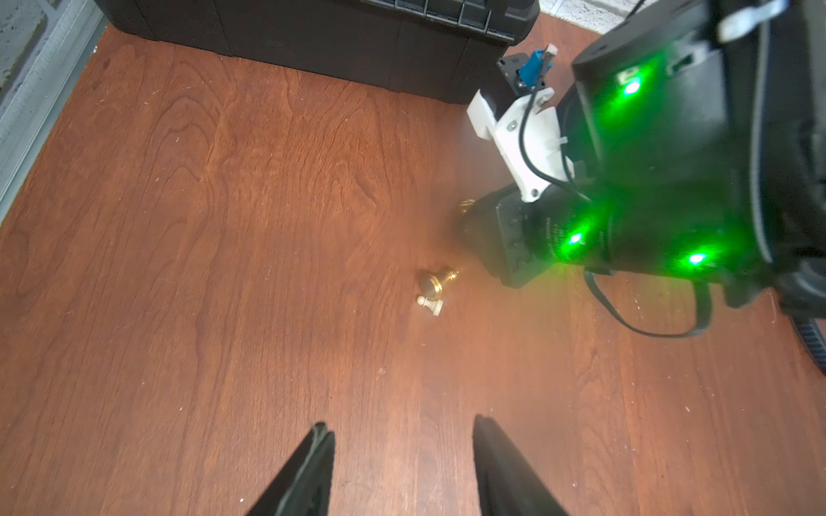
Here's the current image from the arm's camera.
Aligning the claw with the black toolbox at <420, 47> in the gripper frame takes 0.012m to the right and 0.138m up.
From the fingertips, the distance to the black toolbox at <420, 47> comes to 0.332m.
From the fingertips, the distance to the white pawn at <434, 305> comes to 0.190m.
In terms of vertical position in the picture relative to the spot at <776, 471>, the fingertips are further up.
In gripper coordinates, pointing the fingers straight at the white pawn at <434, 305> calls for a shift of 0.025m to the right and 0.077m down.
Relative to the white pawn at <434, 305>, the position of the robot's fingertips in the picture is lower.
